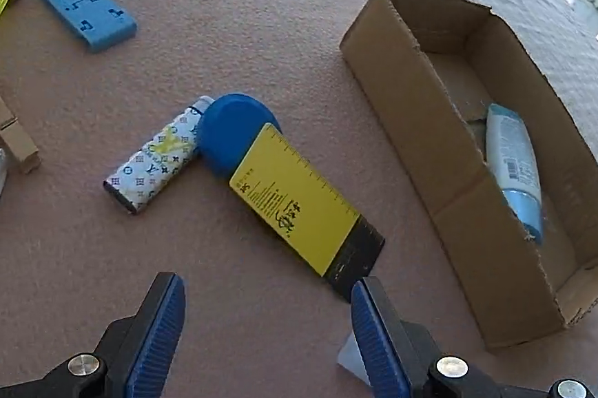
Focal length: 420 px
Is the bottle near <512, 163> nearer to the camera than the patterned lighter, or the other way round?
The patterned lighter
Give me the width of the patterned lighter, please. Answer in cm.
2.2 cm
